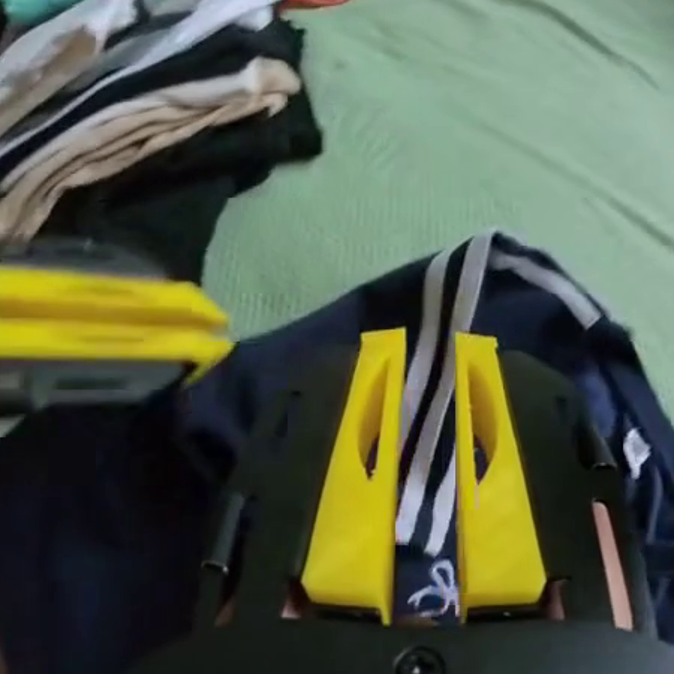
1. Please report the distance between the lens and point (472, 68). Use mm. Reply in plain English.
Maybe 444 mm.
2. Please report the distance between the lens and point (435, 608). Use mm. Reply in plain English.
Maybe 230 mm.
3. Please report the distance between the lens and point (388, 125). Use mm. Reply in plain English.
Maybe 396 mm.
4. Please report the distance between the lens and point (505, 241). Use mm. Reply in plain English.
Maybe 294 mm.
